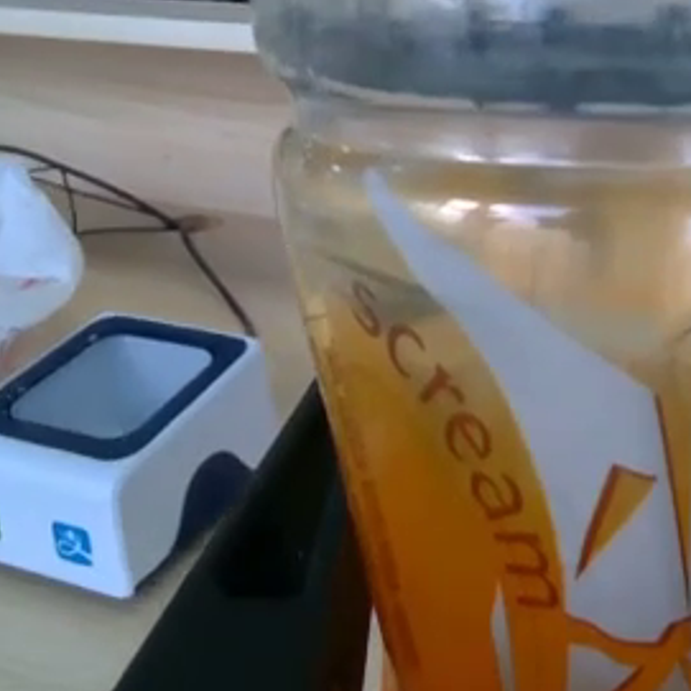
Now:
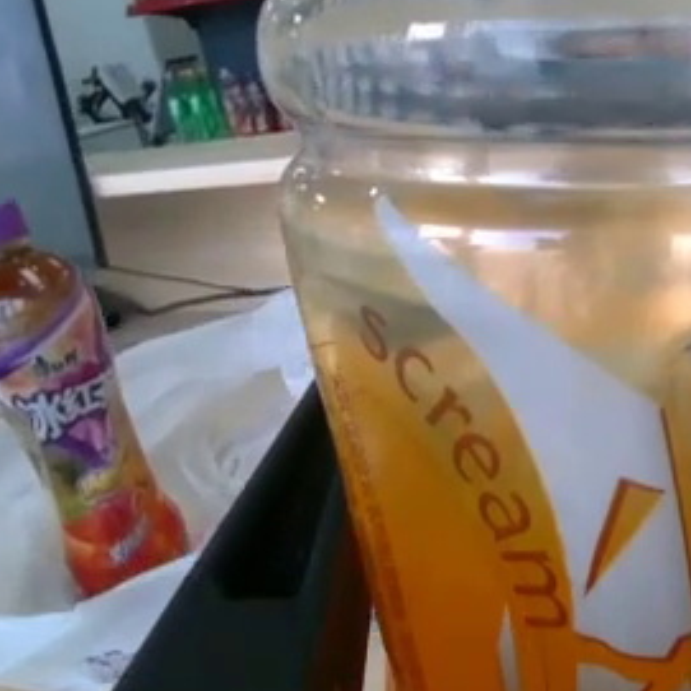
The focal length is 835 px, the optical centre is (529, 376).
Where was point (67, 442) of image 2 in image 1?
out of view
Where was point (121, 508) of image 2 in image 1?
out of view
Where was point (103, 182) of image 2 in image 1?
out of view
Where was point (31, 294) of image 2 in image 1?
out of view
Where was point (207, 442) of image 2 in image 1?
out of view
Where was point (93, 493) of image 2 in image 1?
out of view
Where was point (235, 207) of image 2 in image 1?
out of view
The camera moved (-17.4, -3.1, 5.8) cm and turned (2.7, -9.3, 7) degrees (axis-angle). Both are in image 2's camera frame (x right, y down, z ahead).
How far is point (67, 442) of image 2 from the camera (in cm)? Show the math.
Match in image 1: out of view, so can't triangulate
Depth ~ 42.2 cm
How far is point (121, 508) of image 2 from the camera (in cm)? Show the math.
Match in image 1: out of view, so can't triangulate
Depth ~ 44.6 cm
